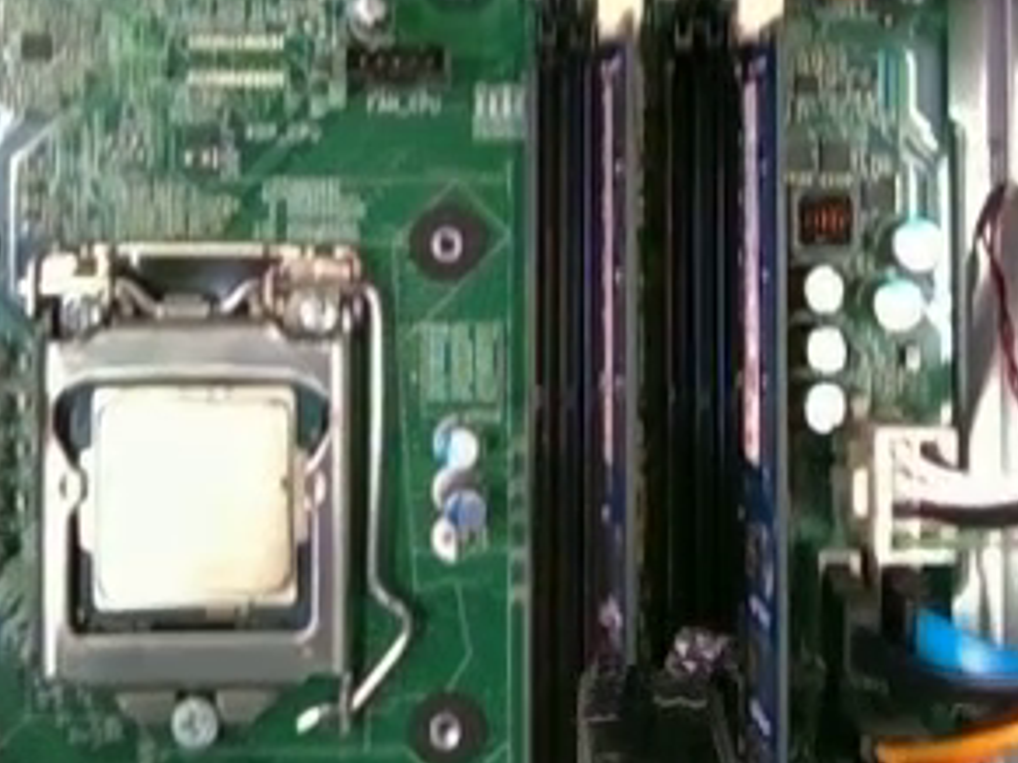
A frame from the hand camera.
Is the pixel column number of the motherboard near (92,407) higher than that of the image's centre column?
No.
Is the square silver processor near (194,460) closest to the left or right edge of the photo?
Left.
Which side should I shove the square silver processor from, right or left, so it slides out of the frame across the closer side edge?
Right.
